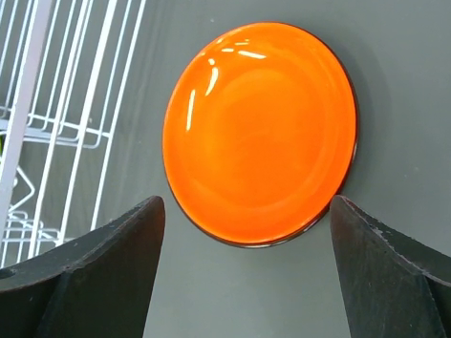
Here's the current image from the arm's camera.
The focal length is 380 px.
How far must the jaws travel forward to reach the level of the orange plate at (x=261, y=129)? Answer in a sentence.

The approach-axis offset between the TCP and the orange plate is 10.1 cm.

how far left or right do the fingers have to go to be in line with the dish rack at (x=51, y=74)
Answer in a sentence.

The lateral shift required before the jaws line up with the dish rack is 22.7 cm to the left.

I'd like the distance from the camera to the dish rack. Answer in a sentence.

The camera is separated from the dish rack by 42.0 cm.

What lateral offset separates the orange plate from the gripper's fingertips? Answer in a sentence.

To be in line with the orange plate, the fingertips should slide 0.8 cm to the right.

